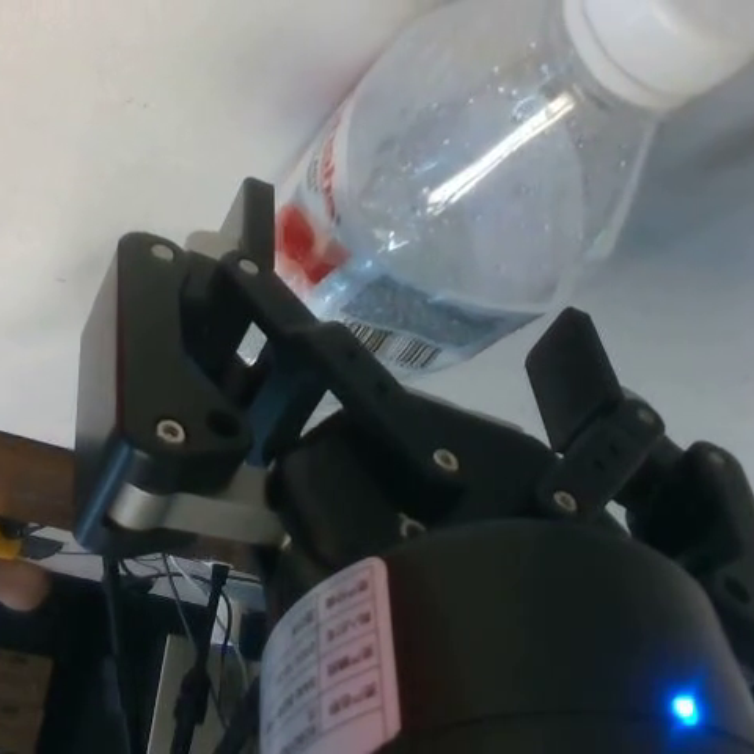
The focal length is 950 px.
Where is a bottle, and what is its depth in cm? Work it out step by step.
Pixel: (448, 208)
Endpoints: (392, 44), (624, 216)
Apparent span = sqrt((624 - 392)**2 + (216 - 44)**2) = 289 px
Physical span ~ 6.6 cm
Distance from the camera = focal length * physical span / apparent span = 950 * 6.6 / 289 = 21.7 cm
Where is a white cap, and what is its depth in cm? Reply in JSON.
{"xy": [658, 54], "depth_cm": 16.0}
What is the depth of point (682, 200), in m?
0.277
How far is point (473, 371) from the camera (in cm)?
42.0
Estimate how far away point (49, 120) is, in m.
0.292
